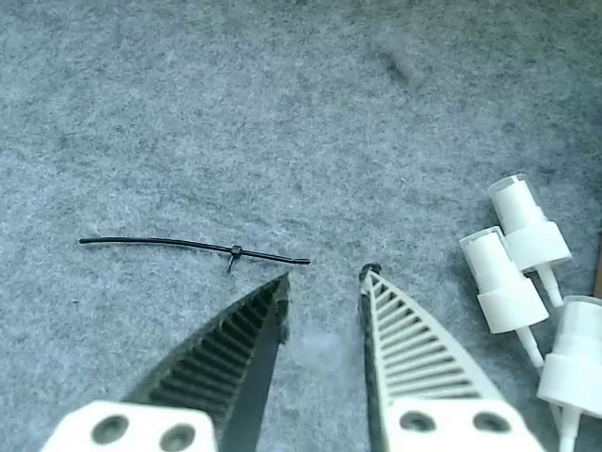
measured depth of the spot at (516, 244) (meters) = 0.180
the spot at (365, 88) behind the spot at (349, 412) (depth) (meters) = 0.054
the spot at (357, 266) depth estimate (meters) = 0.195
